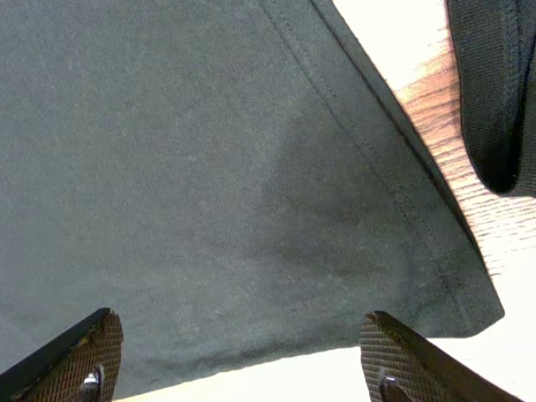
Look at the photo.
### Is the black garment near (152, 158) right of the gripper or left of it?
left

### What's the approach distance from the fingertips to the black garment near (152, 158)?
12.8 cm

